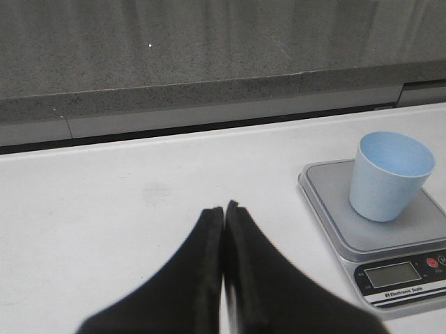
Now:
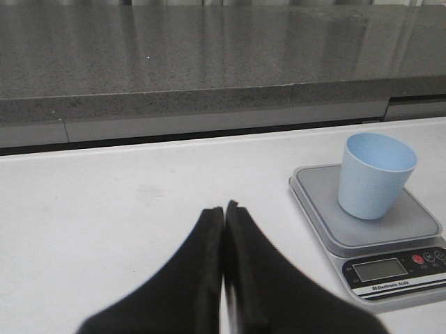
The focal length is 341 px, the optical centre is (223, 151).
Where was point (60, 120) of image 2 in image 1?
[61, 117]
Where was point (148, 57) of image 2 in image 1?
[150, 45]
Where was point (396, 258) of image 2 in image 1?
[409, 262]
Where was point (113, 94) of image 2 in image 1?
[114, 90]
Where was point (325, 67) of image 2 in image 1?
[336, 51]
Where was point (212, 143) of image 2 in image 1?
[219, 136]
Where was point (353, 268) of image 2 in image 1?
[365, 274]
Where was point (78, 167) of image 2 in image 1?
[82, 165]
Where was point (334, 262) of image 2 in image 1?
[346, 267]
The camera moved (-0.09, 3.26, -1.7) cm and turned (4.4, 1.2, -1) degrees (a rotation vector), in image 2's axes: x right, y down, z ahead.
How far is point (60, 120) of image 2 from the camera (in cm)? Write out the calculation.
In image 1: (61, 117)
Lens distortion: small
Corrected for the turn = (61, 117) rotated by (-4.4, -1.2, 1) degrees = (53, 140)
Shift in y = 140 - 120 = 20 px
Pixels from centre = 140 - 151 = -11 px
Depth = (focal length * move down - pixels from centre * move ahead) / shift = (341 * 3.26 - (-11) * (-1.7)) / 20 = (1111.66 - 18.7) / 20 = 1092.96 / 20 = 54.6 cm
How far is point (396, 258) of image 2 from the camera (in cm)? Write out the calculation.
In image 1: (409, 262)
Lens distortion: small
Corrected for the turn = (409, 262) rotated by (-4.4, -1.2, 1) degrees = (403, 294)
Shift in y = 294 - 258 = 36 px
Pixels from centre = 294 - 151 = 143 px
Depth = (focal length * move down - pixels from centre * move ahead) / shift = (341 * 3.26 - 143 * (-1.7)) / 36 = (1111.66 - (-243.1)) / 36 = 1354.76 / 36 = 37.6 cm
